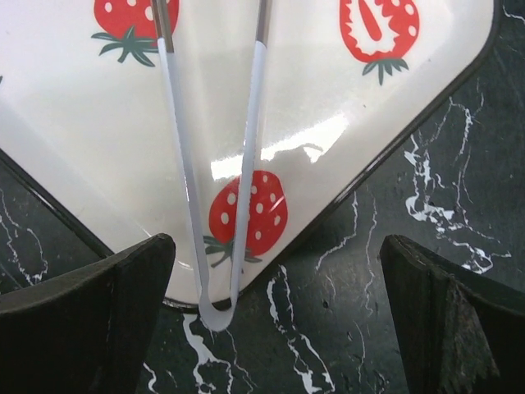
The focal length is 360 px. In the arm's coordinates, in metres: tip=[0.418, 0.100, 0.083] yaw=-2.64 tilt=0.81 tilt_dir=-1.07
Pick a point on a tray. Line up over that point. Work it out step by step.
Tray: at (56, 92)
Going straight down, the gripper lands at: (279, 223)
Gap right in the picture: about -0.127 m
Gap up in the picture: about 0.076 m
Picture right, in the arm's axes = (cos(yaw), sin(yaw)) = (cos(-2.64), sin(-2.64)) = (-0.877, -0.481)
Picture up, in the arm's axes = (-sin(yaw), cos(yaw)) = (0.481, -0.877)
Move = gap right * picture right + gap up * picture up = -0.127 * (-0.877, -0.481) + 0.076 * (0.481, -0.877) = (0.148, -0.006) m
Goal = tip + move = (0.418, 0.100) + (0.148, -0.006) = (0.566, 0.094) m
Distance to move = sqrt(0.148^2 + (-0.006)^2) = 0.148 m
Lined up already (within 0.02 m)? 0.148 >= 0.02, so no
